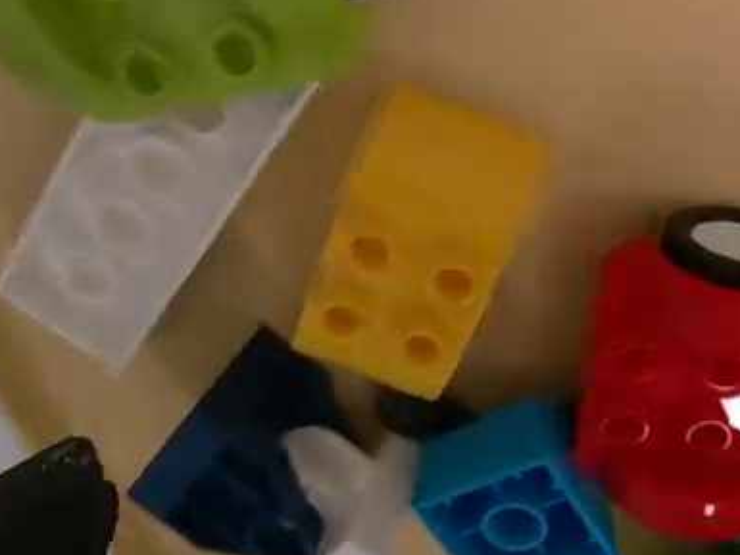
Q1. If you subtract the horizontal image position of the short yellow plastic block at pixel (427, 225) from that of the dark blue block at pixel (241, 456), measured from the left edge, is the result positive?
A1. no

Q2. Starting a slow upward pan at the bottom of the picture, which would a viewer see before the other: the white studded block at pixel (145, 214) or the dark blue block at pixel (241, 456)?
A2. the dark blue block

Q3. If the short yellow plastic block at pixel (427, 225) and the dark blue block at pixel (241, 456) exchange spots in this image, where does the short yellow plastic block at pixel (427, 225) sit relative to the dark blue block at pixel (241, 456), right or left?
A3. left

Q4. Tap the white studded block at pixel (145, 214) on its right side, camera view. Does the white studded block at pixel (145, 214) end up farther or closer, relative to the small teal block at pixel (514, 502)?
A4. farther

Q5. Hooking the white studded block at pixel (145, 214) and towing it rightward across the picture would take it which way, toward the centre or away from the centre?
A5. toward the centre

